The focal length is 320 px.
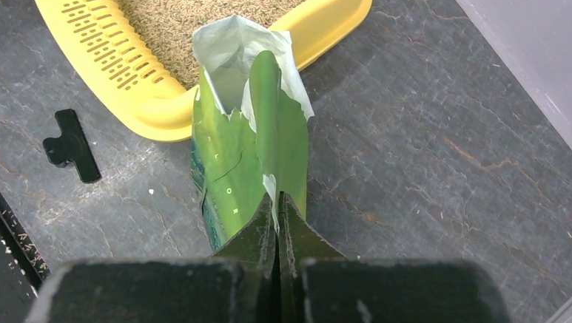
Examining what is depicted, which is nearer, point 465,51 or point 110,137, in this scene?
point 110,137

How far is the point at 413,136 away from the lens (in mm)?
470

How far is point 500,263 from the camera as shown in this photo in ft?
1.494

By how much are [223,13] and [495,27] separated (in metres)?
0.422

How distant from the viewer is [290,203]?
0.127 m

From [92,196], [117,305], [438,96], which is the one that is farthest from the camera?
[438,96]

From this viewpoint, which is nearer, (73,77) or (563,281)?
(73,77)

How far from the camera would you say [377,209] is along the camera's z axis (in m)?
0.445

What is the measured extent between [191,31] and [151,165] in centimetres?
19.3

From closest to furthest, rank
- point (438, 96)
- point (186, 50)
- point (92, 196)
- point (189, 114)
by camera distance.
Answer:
point (189, 114) < point (92, 196) < point (186, 50) < point (438, 96)

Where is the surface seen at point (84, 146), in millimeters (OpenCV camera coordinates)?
(-260, -19, 406)

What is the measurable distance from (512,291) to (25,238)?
0.653 meters

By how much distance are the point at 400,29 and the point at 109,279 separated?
21.57 inches

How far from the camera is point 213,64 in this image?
0.721 feet

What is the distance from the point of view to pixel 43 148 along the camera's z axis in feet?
1.326

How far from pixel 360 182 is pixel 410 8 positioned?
29.3 cm

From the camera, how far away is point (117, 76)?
338mm

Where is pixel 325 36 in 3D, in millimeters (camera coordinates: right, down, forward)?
(48, -150, 383)

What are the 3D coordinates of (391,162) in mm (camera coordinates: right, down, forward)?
(151, 2, 459)

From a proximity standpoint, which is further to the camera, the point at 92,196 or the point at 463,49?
the point at 463,49

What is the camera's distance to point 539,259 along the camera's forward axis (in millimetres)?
464

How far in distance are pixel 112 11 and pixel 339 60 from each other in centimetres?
30.1

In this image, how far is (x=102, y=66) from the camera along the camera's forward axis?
0.338 m
